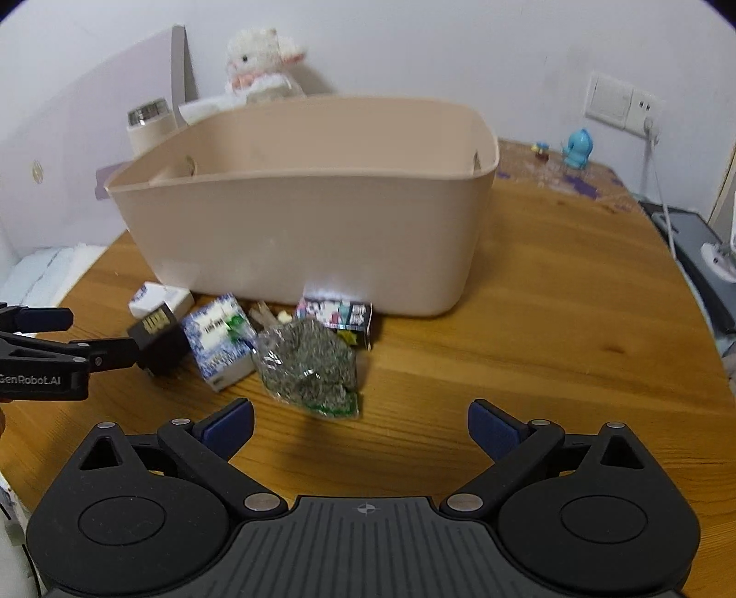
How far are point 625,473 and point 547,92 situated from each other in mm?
630

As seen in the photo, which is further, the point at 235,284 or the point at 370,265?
the point at 235,284

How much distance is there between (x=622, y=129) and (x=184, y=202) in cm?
69.2

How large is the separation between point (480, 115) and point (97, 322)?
1.320 ft

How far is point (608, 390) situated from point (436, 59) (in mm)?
559

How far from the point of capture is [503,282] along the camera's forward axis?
27.3 cm

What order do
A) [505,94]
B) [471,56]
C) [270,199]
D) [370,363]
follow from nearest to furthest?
[270,199], [370,363], [471,56], [505,94]

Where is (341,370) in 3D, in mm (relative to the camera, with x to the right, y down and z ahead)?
(-14, 27, 195)

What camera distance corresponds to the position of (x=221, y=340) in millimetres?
215

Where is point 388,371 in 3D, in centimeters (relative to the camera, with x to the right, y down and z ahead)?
(1.4, 3.1, 22.1)

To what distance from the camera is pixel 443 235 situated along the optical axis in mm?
182

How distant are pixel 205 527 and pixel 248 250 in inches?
7.49

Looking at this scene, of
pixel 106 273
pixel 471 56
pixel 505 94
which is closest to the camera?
pixel 106 273

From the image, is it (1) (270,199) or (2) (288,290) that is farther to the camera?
(2) (288,290)

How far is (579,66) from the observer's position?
0.38 metres

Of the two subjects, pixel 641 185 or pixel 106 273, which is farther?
pixel 641 185

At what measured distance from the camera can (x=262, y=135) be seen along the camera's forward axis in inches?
13.15

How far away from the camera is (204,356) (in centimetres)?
20.9

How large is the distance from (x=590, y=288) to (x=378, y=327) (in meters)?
0.20

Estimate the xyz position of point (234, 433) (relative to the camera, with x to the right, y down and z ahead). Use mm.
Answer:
(-45, 38, 109)

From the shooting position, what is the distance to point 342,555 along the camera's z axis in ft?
0.15

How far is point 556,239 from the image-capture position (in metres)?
0.32

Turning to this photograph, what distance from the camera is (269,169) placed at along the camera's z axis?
0.36 meters
